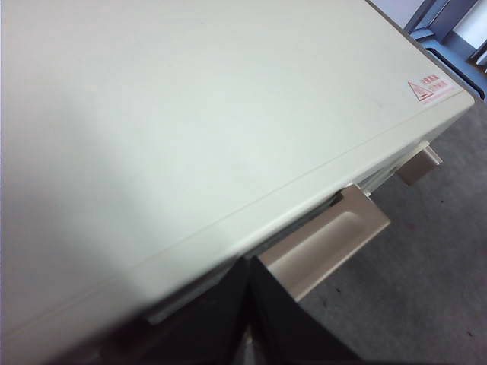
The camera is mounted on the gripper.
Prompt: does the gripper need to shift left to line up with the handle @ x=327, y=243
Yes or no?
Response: No

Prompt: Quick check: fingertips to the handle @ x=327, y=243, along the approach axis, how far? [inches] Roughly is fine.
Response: Around 1 inch

